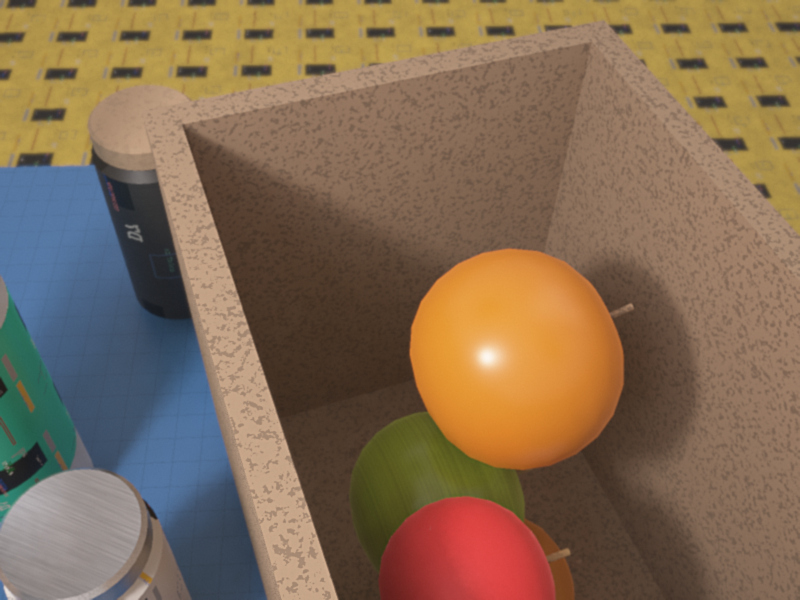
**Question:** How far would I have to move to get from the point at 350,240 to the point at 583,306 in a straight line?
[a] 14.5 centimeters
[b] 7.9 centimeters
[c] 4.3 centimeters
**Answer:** [a]

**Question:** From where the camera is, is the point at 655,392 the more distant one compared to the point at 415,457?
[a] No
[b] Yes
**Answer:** [b]

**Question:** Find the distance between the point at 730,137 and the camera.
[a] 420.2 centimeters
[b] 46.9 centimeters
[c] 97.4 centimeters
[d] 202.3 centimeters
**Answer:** [d]

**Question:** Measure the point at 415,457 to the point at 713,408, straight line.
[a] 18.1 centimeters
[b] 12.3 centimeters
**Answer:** [b]

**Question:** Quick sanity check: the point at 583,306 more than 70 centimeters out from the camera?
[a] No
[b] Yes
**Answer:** [a]

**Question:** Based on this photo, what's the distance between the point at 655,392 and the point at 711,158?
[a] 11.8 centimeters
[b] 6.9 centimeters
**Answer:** [a]

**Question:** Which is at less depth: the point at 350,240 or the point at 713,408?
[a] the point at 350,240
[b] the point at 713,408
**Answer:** [b]

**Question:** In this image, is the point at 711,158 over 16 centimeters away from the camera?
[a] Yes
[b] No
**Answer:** [a]

